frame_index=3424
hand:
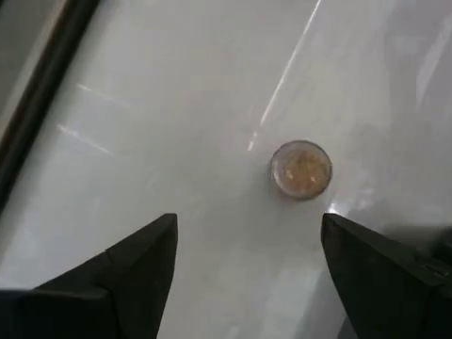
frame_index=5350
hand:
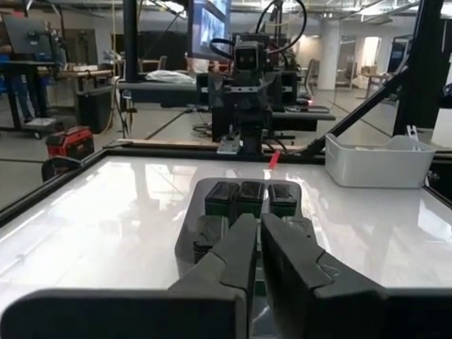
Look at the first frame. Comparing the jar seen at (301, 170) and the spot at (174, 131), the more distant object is the spot at (174, 131).
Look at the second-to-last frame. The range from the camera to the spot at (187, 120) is 25.2 cm.
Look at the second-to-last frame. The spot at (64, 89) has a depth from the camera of 26.5 cm.
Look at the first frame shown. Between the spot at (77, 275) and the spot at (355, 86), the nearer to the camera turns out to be the spot at (77, 275).
